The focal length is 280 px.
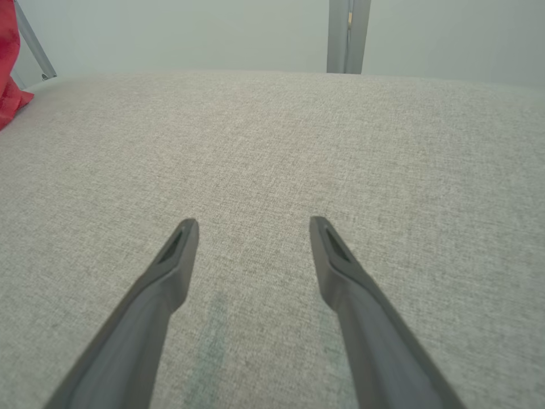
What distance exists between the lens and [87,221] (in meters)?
0.170

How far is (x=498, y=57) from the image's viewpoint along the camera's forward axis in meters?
0.509

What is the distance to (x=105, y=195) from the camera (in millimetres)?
185

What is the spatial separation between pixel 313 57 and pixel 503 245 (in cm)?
58.3

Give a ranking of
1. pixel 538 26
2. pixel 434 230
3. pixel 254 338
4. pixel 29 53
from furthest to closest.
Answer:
pixel 29 53, pixel 538 26, pixel 434 230, pixel 254 338

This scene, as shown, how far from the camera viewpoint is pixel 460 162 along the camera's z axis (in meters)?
0.182

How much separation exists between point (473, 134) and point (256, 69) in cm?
56.7

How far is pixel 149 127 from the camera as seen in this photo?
0.249 m

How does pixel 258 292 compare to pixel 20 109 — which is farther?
pixel 20 109

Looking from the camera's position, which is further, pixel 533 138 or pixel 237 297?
pixel 533 138

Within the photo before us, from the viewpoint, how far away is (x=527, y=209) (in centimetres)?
15.3

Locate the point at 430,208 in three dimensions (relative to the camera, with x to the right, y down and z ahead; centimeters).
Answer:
(8.3, 0.2, 15.6)

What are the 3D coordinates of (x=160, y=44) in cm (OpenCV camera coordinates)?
(-29.6, -42.6, 70.6)

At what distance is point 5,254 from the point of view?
0.524 ft

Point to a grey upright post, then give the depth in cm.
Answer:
(342, 33), 56.7 cm

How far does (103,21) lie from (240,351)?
94.7 centimetres

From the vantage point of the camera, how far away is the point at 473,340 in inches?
4.38

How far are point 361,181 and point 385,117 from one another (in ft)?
0.279
